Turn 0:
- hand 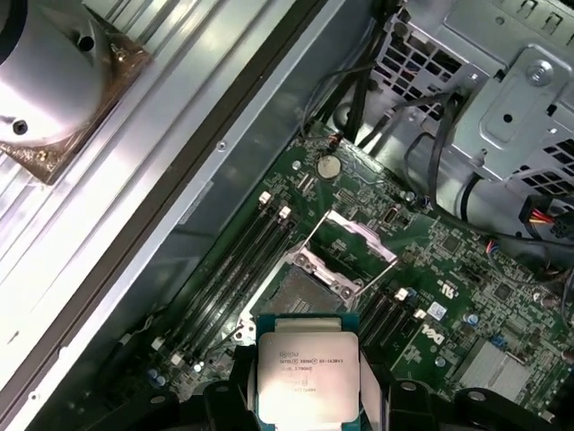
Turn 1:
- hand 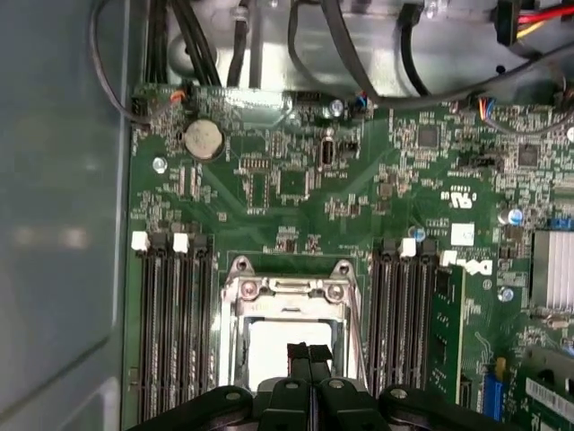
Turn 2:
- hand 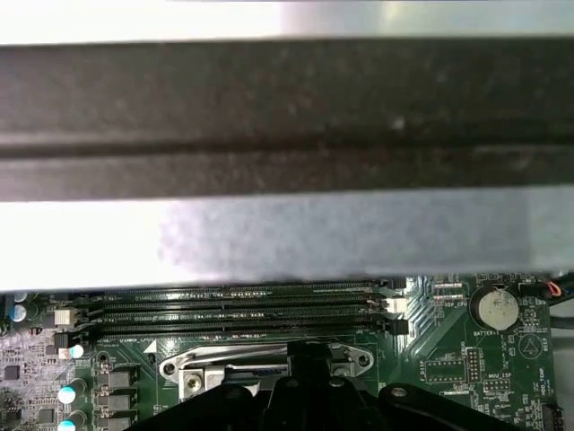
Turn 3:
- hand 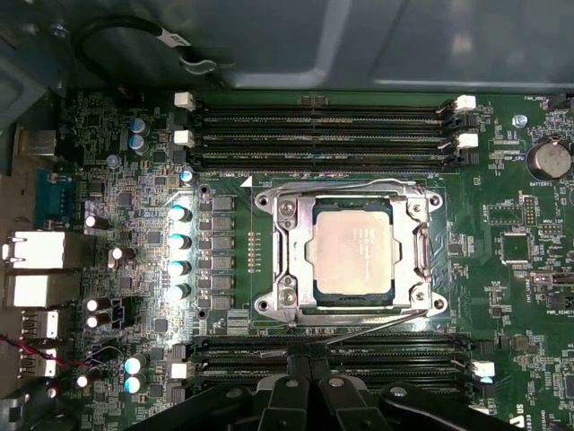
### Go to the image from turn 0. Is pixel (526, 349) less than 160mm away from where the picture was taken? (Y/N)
N

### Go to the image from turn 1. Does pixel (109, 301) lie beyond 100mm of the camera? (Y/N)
Y

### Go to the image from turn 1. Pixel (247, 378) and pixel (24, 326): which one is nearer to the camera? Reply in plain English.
Of the two, pixel (247, 378) and pixel (24, 326), the one nearest the camera is pixel (24, 326).

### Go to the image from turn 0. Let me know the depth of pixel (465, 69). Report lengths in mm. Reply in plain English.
The camera depth at pixel (465, 69) is 238mm.

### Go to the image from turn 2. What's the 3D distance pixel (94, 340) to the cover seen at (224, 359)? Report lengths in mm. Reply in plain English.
Going straight from pixel (94, 340) to the cover seen at (224, 359) covers 63mm.

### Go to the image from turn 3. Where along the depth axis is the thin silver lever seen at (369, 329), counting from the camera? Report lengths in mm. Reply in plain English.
Along the camera's viewing axis, the thin silver lever seen at (369, 329) is 187mm out.

